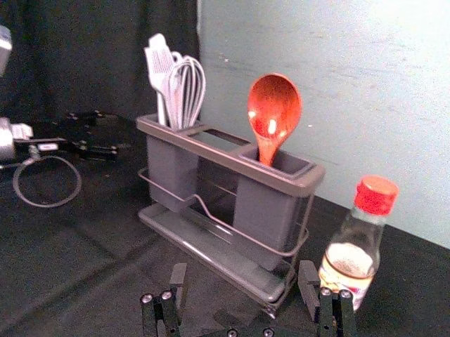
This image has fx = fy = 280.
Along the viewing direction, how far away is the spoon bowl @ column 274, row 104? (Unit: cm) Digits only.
29.5
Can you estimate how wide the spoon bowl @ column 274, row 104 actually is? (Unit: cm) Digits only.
5.5
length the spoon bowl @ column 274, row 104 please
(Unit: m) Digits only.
0.083
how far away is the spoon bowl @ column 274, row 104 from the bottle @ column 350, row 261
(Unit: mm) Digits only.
170
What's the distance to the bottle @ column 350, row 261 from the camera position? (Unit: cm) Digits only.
24.8
